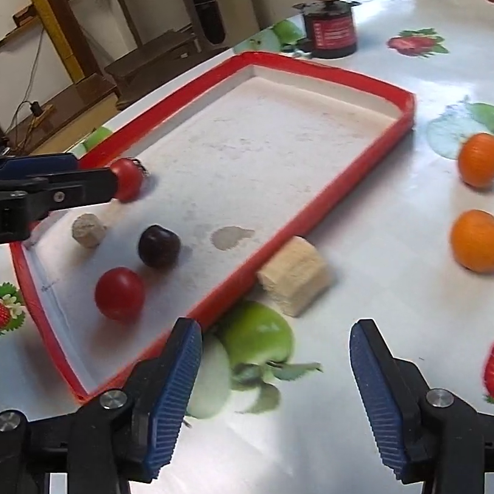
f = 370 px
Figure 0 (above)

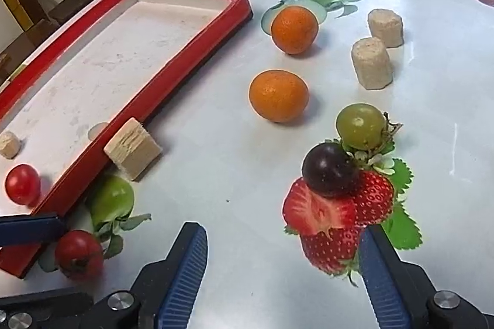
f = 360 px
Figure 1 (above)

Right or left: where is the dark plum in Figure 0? left
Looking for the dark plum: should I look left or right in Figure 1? right
